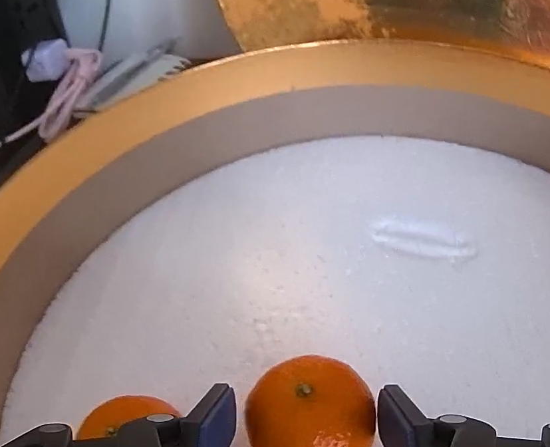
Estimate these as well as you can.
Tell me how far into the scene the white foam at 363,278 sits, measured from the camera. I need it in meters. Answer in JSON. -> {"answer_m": 0.230}
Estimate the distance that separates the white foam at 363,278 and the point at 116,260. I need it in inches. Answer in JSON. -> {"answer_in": 5.1}
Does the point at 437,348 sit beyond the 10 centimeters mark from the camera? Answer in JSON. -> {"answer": true}
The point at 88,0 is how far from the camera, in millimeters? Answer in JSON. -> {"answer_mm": 481}
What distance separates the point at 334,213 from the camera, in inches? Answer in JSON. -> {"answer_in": 10.4}
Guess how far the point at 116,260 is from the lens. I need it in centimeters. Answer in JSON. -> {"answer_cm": 25.8}
